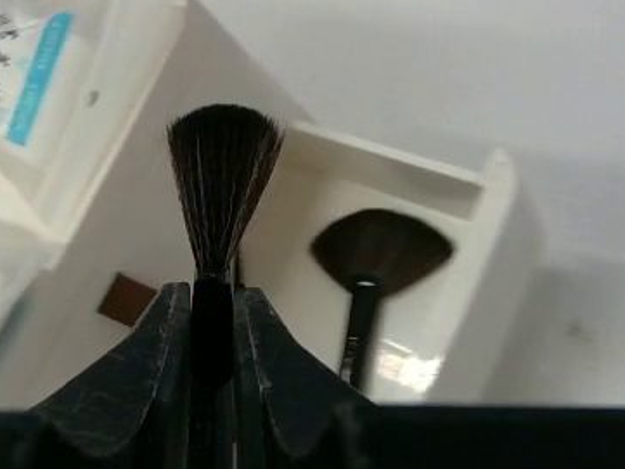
Which is the more distant of the spot at pixel x=328, y=179 and the spot at pixel x=175, y=208? the spot at pixel x=328, y=179
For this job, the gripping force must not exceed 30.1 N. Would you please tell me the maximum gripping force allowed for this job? 30.1 N
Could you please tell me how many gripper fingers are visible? Two
Under 300 mm from the camera, the black brush at x=222, y=165? Yes or no? yes
please estimate depth for the spot at pixel x=132, y=308 roughly 300 mm
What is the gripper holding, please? The gripper is holding a black-handled brush with dark bristles.
Please report the distance between the lens and the spot at pixel x=243, y=21. roughly 635 mm
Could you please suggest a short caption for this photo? Dark brushes and a white container
